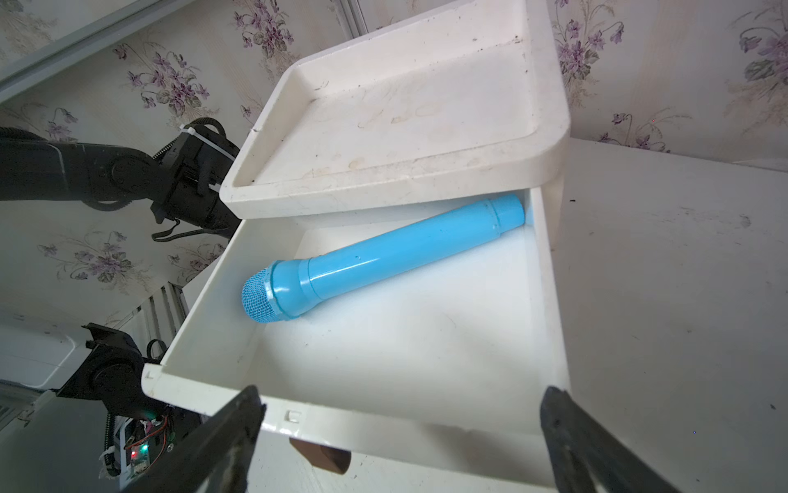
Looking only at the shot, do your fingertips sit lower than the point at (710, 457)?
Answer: no
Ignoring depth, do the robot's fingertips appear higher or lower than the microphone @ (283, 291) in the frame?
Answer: lower
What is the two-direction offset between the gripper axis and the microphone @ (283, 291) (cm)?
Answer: left by 9.1, down by 4.1
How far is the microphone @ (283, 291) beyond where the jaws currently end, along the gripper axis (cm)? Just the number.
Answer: 11.7
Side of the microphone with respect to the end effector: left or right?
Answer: left
